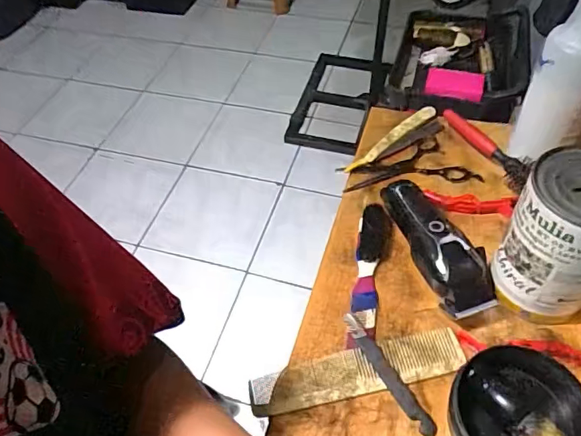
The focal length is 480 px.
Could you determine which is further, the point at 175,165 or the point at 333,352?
the point at 175,165

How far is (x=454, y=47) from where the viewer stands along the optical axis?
121.2 cm

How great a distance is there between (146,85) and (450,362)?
82.86 inches

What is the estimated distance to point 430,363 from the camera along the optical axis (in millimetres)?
420

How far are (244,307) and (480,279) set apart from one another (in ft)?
4.153

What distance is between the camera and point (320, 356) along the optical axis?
0.430 metres

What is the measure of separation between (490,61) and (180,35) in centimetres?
157.5

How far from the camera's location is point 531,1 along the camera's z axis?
1.161 metres

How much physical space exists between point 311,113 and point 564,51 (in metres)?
1.650

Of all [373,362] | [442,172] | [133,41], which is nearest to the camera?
[373,362]

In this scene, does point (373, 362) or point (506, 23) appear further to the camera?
point (506, 23)

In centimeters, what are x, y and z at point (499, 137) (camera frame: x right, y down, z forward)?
(25.9, -10.0, 60.2)

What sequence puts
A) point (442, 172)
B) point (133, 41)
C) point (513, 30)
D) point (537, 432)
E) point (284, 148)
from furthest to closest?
point (133, 41), point (284, 148), point (513, 30), point (442, 172), point (537, 432)

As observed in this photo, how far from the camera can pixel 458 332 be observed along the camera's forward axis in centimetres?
43.6

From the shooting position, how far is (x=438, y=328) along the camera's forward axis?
438 mm

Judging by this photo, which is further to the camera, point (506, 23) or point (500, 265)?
point (506, 23)

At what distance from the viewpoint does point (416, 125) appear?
605mm

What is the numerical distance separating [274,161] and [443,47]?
110.6 centimetres

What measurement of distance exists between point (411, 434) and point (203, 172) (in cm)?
156.7

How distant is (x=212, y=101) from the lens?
6.867 feet

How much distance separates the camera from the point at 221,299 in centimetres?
166.0

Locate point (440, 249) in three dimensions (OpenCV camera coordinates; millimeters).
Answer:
(139, 29, 450)

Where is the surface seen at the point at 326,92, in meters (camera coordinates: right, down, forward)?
(0.158, -0.544, 2.098)
